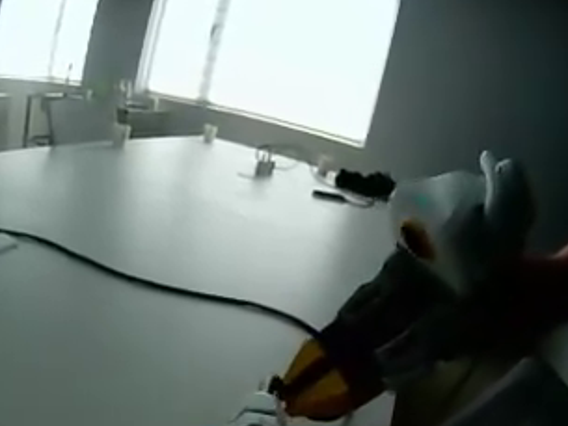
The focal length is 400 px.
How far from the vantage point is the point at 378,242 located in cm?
102.0

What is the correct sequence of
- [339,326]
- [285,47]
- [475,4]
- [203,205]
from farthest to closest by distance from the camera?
[285,47], [475,4], [203,205], [339,326]

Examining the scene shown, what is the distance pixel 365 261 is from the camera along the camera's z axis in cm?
85.5

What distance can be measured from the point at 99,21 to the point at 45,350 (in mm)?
3545

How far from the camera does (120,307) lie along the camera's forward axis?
0.448m

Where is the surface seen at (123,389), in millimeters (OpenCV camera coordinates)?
(-149, 163, 320)

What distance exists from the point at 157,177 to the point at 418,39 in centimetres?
187.7

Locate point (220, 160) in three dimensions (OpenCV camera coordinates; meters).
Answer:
(-0.254, -0.214, 1.580)

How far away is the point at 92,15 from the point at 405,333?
12.775ft

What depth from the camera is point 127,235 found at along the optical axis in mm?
661

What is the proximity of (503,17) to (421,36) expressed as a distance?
0.564m

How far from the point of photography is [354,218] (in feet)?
3.977

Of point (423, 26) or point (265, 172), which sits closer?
point (265, 172)

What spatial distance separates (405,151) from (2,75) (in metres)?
4.354

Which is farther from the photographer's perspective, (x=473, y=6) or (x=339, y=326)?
(x=473, y=6)

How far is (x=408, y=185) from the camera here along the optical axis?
0.225 meters

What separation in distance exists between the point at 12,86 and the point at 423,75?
4064mm

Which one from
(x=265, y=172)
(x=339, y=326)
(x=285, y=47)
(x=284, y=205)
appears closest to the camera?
(x=339, y=326)

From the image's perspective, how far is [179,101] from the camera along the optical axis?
282.6 centimetres

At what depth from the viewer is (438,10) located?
2.089 metres

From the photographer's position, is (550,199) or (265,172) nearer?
(265,172)

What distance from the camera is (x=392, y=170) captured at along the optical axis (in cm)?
237.1

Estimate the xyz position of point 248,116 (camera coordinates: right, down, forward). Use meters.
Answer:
(-0.236, -0.672, 2.661)
